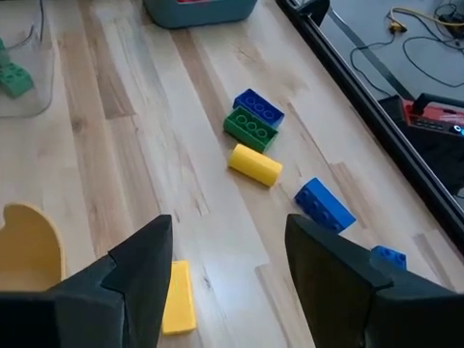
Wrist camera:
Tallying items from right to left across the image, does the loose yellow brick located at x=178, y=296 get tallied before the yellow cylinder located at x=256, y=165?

no

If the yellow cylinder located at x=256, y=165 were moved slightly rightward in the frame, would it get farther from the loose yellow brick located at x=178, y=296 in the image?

yes

